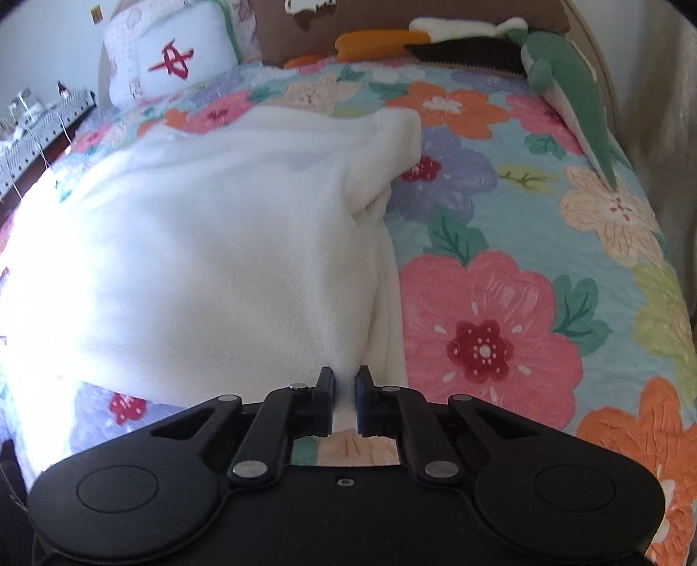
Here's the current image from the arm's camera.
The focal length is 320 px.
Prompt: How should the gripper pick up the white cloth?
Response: Pinch a folded edge gently and lift slowly so it doesn't drag the cover beneath it.

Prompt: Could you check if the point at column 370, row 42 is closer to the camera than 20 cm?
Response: no

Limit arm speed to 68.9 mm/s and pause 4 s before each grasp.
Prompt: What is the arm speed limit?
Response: The arm speed limit is 68.9 mm/s.

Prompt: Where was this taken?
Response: It looks like a bedroom, with the camera facing along a bed.

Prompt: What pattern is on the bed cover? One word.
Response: Floral

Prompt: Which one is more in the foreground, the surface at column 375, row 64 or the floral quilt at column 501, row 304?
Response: the floral quilt at column 501, row 304

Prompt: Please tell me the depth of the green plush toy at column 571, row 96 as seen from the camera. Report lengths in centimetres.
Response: 27.9 cm

